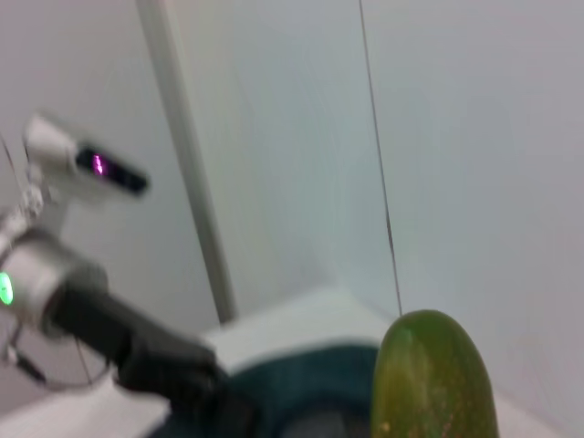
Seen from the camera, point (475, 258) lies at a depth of 0.537 m.
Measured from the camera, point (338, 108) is 0.663 m away.
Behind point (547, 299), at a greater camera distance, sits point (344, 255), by 0.308 m.
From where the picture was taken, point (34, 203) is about 0.417 m away.
